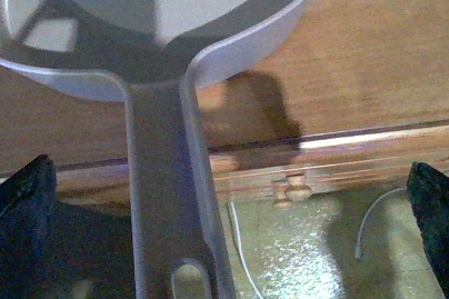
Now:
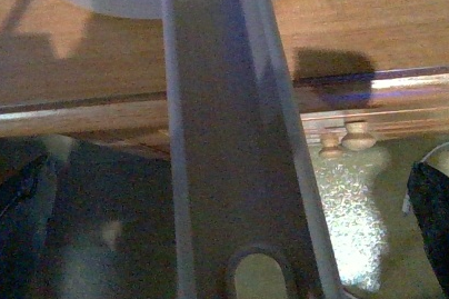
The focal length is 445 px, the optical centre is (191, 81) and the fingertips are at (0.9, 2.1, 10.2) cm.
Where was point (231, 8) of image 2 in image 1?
[172, 98]
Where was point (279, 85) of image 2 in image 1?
[201, 151]
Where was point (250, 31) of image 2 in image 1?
[184, 115]
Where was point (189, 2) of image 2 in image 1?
[142, 94]
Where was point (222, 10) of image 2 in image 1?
[166, 99]
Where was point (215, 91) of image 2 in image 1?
[160, 156]
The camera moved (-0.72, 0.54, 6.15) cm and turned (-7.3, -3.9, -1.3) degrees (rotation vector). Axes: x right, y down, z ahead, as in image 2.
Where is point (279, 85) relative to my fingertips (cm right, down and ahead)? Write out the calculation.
Match in image 1: (201, 151)
Lens distortion: small
Corrected for the turn = (201, 151) rotated by (7.3, 3.9, 1.3) degrees = (230, 94)
Disparity in x = 230 - 279 = -49 px
Pixels from centre = 230 - 191 = 39 px
Depth = (focal length × move right - pixels from centre × move ahead) / disparity = (445 × (-0.72) - 39 × 6.15) / (-49) = (-320.4 - 239.85) / (-49) = -560.25 / (-49) = 11.4 cm
Right of the camera = (x - centre x) × depth / focal length = (279 - 191) × 11.4 / 445 = 2.3 cm
Down from the camera = (y - centre y) × depth / focal length = (85 - 81) × 11.4 / 445 = 0.1 cm
Offset = (right, down, depth) - fingertips = (2.3, 0.1, 11.4) - (0.9, 2.1, 10.2) = (1.4, -2.0, 1.2) cm
Between the fingers? no
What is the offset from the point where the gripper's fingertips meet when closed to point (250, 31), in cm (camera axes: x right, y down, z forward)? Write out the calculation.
Match in image 1: (184, 115)
Lens distortion: small
Corrected for the turn = (184, 115) rotated by (7.3, 3.9, 1.3) degrees = (214, 58)
Disparity in x = 214 - 250 = -36 px
Pixels from centre = 214 - 191 = 23 px
Depth = (focal length × move right - pixels from centre × move ahead) / disparity = (445 × (-0.72) - 23 × 6.15) / (-36) = (-320.4 - 141.45) / (-36) = -461.85 / (-36) = 12.8 cm
Right of the camera = (x - centre x) × depth / focal length = (250 - 191) × 12.8 / 445 = 1.7 cm
Down from the camera = (y - centre y) × depth / focal length = (31 - 81) × 12.8 / 445 = -1.4 cm
Offset = (right, down, depth) - fingertips = (1.7, -1.4, 12.8) - (0.9, 2.1, 10.2) = (0.8, -3.5, 2.6) cm
Between the fingers? no
